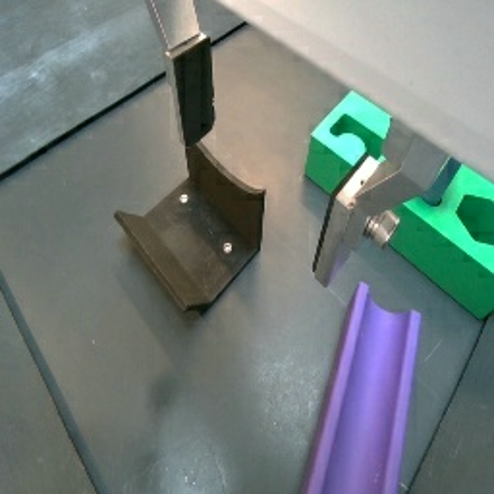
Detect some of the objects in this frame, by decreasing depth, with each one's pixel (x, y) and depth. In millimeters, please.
1. black plastic bracket: [207, 230]; 347 mm
2. green plastic block: [450, 242]; 293 mm
3. purple plastic channel: [361, 429]; 245 mm

